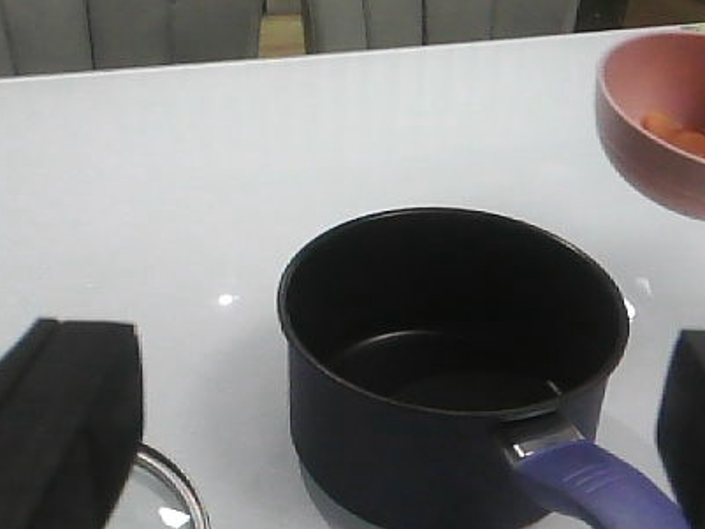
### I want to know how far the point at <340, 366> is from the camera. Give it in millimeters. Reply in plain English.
The distance from the camera to the point at <340, 366> is 500 millimeters.

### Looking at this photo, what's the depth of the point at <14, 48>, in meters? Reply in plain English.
In camera coordinates, the point at <14, 48> has a depth of 1.262 meters.

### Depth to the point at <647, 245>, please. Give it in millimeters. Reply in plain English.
From where the picture was taken, the point at <647, 245> is about 621 millimeters away.

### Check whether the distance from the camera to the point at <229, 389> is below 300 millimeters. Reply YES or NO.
NO

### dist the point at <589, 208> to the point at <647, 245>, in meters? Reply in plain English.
In the real scene, the point at <589, 208> and the point at <647, 245> are separated by 0.064 meters, point to point.

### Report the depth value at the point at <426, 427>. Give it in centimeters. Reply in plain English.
The estimated depth of the point at <426, 427> from the camera is 36.1 centimeters.

